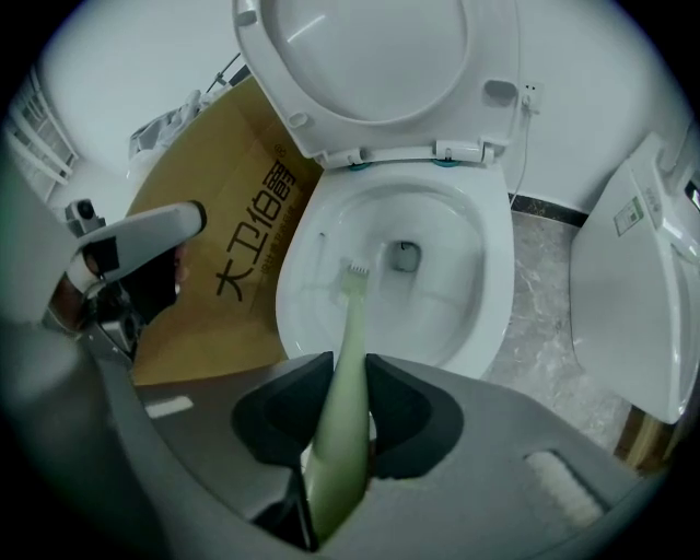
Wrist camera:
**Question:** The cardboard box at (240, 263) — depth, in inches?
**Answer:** 12.5 in.

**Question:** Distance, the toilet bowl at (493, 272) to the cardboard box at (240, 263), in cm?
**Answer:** 44.1 cm.

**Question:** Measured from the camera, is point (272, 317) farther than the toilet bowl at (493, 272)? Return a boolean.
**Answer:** True

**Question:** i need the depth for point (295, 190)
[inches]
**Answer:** 15.9 in.

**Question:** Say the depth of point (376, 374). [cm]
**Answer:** 9.2 cm.

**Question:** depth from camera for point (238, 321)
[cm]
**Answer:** 33.5 cm.

